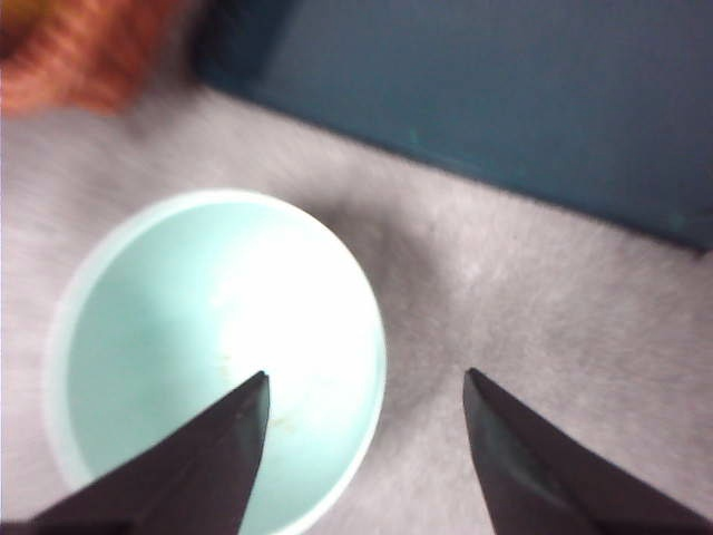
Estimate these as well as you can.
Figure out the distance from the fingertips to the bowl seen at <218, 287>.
around 11.9 cm

